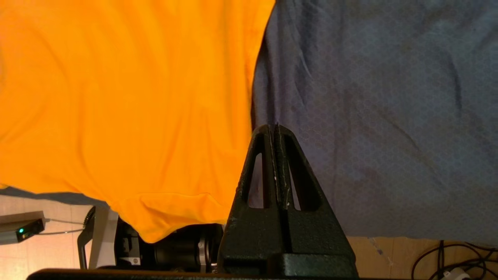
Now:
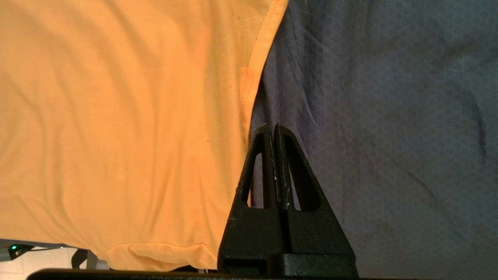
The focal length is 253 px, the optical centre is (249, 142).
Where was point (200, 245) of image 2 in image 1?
[206, 195]
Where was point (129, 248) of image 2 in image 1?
[140, 198]
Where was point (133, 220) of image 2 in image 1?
[145, 170]
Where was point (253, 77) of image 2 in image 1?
[257, 36]
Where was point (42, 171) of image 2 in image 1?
[67, 123]
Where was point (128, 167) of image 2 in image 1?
[144, 119]
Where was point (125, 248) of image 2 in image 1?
[137, 198]
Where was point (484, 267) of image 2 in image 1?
[462, 216]
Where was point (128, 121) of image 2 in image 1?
[145, 77]
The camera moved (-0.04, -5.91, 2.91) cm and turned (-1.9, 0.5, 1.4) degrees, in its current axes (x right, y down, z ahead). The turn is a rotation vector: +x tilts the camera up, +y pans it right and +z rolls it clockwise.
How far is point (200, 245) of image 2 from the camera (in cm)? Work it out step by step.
In image 1: (206, 195)
Lens distortion: small
Corrected for the turn = (206, 195) rotated by (1.9, -0.5, -1.4) degrees = (205, 187)
Parallax in y = 187 - 245 = -58 px
Pixels from centre = 187 - 142 = 45 px
Depth = (focal length × move down - pixels from centre × move ahead) / parallax = (253 × (-5.91) - 45 × 2.91) / (-58) = (-1495.23 - 130.95) / (-58) = -1626.18 / (-58) = 28.0 cm
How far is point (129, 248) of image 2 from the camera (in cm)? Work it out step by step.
In image 1: (140, 198)
Lens distortion: small
Corrected for the turn = (140, 198) rotated by (1.9, -0.5, -1.4) degrees = (139, 192)
Parallax in y = 192 - 248 = -56 px
Pixels from centre = 192 - 142 = 50 px
Depth = (focal length × move down - pixels from centre × move ahead) / parallax = (253 × (-5.91) - 50 × 2.91) / (-56) = (-1495.23 - 145.5) / (-56) = -1640.73 / (-56) = 29.3 cm
